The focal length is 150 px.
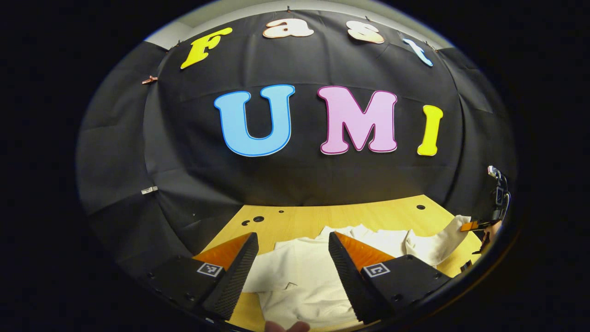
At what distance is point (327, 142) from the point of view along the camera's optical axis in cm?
57.2

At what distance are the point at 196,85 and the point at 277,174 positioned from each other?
639 millimetres

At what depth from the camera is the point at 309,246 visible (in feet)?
1.440

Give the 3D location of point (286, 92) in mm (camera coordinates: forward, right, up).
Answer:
(502, -29, 336)

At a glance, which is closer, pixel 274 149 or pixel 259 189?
pixel 274 149

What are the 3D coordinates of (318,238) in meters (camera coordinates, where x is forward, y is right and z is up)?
(0.471, 0.085, -0.281)

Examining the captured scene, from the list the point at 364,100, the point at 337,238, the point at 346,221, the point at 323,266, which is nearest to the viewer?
the point at 337,238

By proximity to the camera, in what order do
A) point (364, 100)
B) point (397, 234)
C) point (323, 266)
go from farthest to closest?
point (364, 100) > point (397, 234) > point (323, 266)

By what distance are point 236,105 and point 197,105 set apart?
211 millimetres

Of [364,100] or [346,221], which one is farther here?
[346,221]

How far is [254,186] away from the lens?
0.698m

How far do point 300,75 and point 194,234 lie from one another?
104.6 centimetres

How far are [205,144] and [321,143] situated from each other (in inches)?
20.79

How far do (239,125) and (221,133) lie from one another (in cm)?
9.8

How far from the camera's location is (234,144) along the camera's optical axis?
0.585 meters

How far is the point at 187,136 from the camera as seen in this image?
57.5 cm

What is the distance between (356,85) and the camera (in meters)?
0.469

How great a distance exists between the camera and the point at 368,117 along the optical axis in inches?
20.23

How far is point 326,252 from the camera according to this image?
0.392 metres

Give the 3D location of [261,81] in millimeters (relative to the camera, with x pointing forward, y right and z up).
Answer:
(486, -134, 402)

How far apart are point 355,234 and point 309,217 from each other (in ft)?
0.789

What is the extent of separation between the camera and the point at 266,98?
514mm
